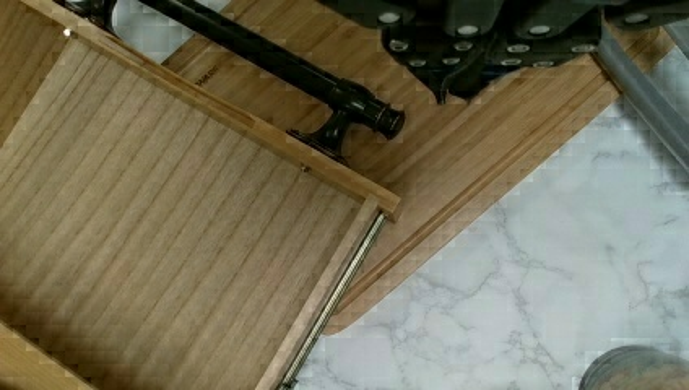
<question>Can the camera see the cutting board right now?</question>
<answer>Yes.</answer>
